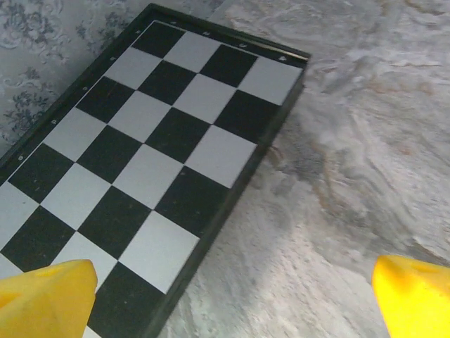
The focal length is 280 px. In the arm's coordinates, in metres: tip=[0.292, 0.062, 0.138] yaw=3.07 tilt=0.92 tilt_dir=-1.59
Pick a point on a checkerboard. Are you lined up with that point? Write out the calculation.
Checkerboard: at (141, 141)
Spot straight below the gripper: (244, 293)
Gap right in the picture ≈ -0.079 m
Gap up in the picture ≈ 0.110 m
Picture right, in the arm's axes = (cos(yaw), sin(yaw)) = (cos(3.07), sin(3.07)) = (-0.997, 0.072)
Picture up, in the arm's axes = (-sin(yaw), cos(yaw)) = (-0.072, -0.997)
Move = gap right × picture right + gap up × picture up = -0.079 × (-0.997, 0.072) + 0.110 × (-0.072, -0.997) = (0.071, -0.115) m
New position = tip + move = (0.292, 0.062) + (0.071, -0.115) = (0.363, -0.053) m
Length of the move = √(0.071² + (-0.115)²) = 0.135 m
Lined up (within 0.02 m)? 0.135 ≥ 0.02, so no
